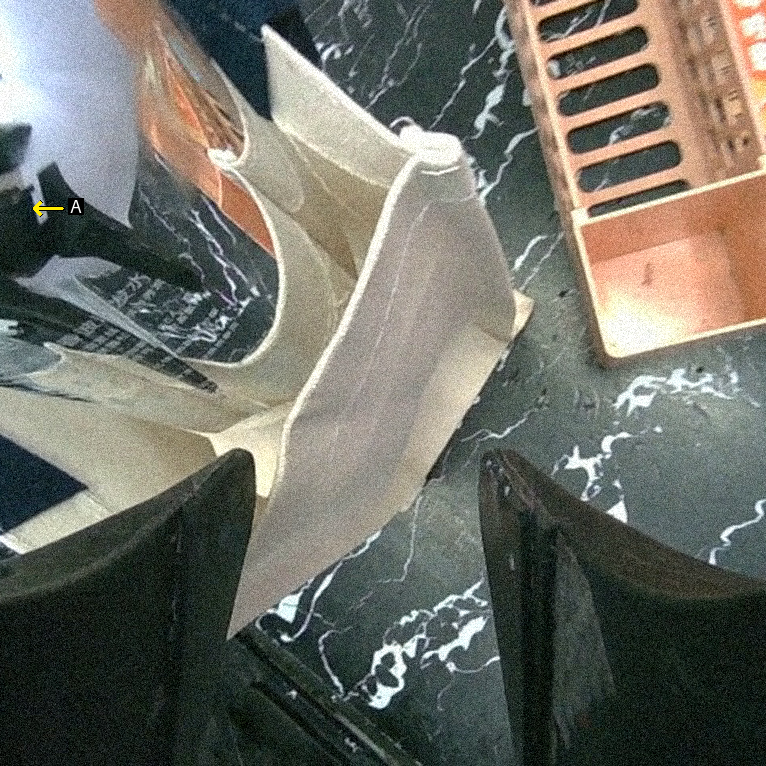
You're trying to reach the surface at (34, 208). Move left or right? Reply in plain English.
The answer is left.
